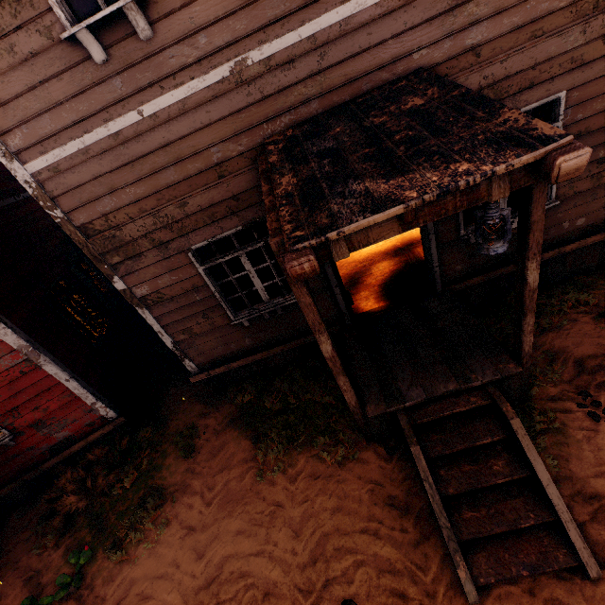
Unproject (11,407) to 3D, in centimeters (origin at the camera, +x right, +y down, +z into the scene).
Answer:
(-492, 179, 512)

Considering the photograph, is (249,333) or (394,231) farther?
(249,333)

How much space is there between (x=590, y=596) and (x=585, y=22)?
19.7 ft

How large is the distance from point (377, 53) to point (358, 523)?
568 cm

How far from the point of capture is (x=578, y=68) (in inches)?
145

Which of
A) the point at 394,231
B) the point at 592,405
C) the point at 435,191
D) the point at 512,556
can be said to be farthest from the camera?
the point at 592,405

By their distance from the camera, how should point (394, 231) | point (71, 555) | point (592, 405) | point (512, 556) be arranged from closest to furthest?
point (394, 231), point (512, 556), point (592, 405), point (71, 555)

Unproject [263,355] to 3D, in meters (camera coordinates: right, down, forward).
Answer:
(-0.75, 1.02, 5.77)

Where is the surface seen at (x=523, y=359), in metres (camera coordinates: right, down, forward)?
(2.78, 0.72, 3.80)

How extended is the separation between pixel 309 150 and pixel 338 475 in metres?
4.27

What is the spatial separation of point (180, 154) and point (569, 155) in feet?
12.7

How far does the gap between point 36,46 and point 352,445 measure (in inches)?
243

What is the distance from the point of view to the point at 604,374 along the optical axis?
14.0 feet

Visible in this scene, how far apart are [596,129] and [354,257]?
4.37 m

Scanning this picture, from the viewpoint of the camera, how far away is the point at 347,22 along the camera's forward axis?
128 inches

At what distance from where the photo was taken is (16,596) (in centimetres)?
462

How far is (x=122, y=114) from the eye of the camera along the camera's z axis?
3.54m

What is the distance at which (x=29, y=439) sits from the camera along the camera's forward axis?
18.0 feet

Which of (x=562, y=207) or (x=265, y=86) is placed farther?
(x=562, y=207)

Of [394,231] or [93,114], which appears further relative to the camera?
[93,114]

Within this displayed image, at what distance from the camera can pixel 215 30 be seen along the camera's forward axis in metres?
3.21

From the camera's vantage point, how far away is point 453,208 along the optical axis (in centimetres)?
238

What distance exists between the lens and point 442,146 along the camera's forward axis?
2.39 m
